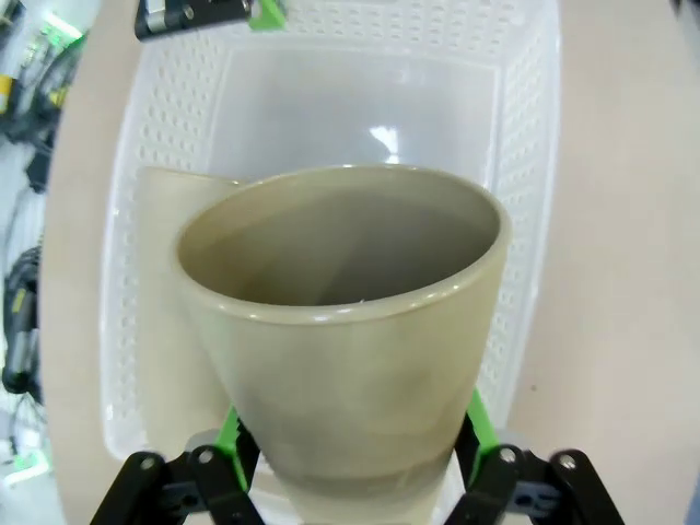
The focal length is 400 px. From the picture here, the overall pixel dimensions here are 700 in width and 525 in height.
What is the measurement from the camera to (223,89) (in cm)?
26.0

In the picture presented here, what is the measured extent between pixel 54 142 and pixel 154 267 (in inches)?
18.54

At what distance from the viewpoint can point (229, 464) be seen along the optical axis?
0.295 ft

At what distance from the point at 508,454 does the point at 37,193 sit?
66.3 cm

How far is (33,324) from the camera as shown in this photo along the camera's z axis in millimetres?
420

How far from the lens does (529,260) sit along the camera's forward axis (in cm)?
16.3

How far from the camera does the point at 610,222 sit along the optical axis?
0.735 ft

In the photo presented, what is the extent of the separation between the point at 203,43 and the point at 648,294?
34.0cm

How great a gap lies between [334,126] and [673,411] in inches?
12.68

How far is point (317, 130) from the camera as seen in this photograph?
0.831 feet

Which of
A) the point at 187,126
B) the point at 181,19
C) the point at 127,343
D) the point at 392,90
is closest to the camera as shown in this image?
the point at 181,19

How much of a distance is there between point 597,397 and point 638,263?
0.095m

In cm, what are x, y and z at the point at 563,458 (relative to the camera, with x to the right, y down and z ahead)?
(5.6, 4.8, 8.7)

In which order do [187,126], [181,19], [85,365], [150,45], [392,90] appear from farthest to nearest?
1. [85,365]
2. [392,90]
3. [187,126]
4. [150,45]
5. [181,19]

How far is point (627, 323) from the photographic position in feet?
0.723

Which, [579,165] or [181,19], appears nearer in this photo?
[181,19]

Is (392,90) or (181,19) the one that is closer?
(181,19)

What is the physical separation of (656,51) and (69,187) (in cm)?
52.1

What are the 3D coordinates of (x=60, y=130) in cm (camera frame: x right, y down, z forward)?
(-28.2, -14.1, 29.1)

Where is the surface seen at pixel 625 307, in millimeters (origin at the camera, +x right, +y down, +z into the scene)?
(182, 21, 221)

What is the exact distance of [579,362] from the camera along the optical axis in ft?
0.737

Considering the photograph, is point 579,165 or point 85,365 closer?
point 579,165

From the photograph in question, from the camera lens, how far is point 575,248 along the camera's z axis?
0.228 meters
